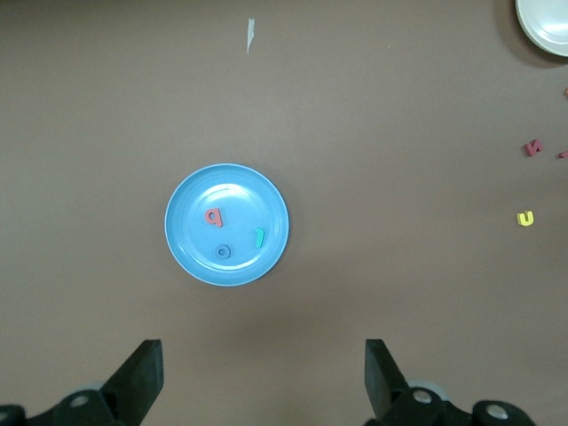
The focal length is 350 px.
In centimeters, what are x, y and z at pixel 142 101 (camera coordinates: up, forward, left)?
(18.5, 54.9, 23.2)

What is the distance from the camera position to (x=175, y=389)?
0.59 m

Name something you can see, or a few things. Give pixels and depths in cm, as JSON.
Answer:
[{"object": "blue plate", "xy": [191, 244], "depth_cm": 56.5}]

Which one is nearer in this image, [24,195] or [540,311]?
[24,195]

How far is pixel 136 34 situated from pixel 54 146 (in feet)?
0.73

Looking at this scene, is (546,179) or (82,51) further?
(546,179)

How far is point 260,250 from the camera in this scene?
571mm

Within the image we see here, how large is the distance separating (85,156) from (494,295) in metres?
0.74

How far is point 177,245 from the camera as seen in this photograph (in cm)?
55.4

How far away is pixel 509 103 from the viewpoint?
1.912 ft

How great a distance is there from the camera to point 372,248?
590 millimetres

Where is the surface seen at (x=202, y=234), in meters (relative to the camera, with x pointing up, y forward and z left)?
(-0.029, 0.566, 0.138)

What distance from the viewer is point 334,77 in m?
0.56

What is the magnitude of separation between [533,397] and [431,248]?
1.135 ft

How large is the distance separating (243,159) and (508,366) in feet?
1.98

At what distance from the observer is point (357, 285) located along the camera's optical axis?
59.4 centimetres

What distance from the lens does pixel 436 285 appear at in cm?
60.2
